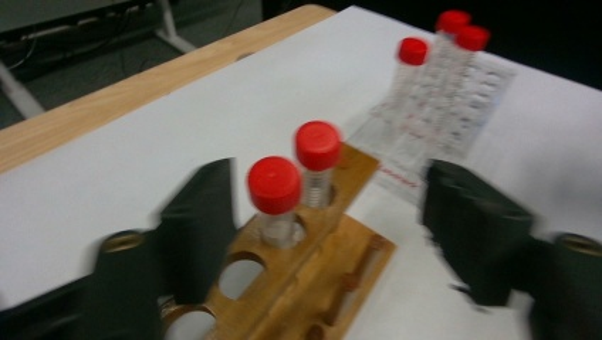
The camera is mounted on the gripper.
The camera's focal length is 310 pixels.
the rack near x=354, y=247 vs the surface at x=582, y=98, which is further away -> surface at x=582, y=98
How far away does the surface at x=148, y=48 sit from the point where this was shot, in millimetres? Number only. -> 1640
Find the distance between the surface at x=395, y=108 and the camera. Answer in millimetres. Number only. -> 242
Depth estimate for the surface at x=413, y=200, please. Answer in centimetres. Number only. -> 27.6
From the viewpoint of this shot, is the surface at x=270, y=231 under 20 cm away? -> yes
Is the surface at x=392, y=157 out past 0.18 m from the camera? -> yes
